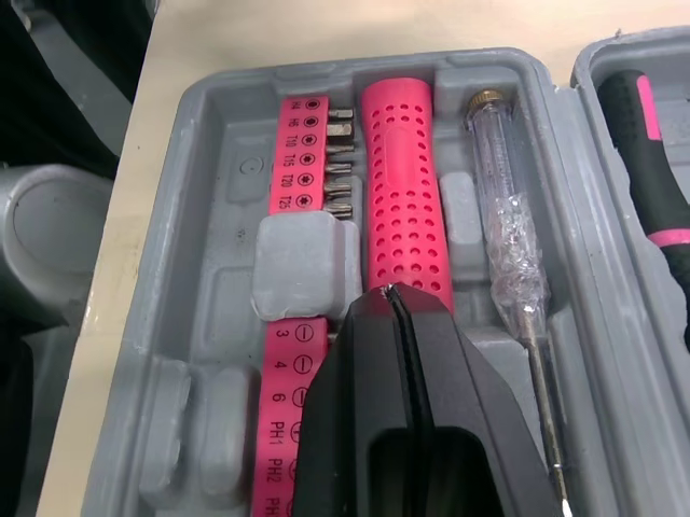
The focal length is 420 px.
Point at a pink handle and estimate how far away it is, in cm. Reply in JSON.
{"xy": [408, 247], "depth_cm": 11.2}
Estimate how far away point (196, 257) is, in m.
0.128
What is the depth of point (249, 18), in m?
0.194
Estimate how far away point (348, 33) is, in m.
0.180
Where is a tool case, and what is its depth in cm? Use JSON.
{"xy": [178, 433], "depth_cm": 10.3}
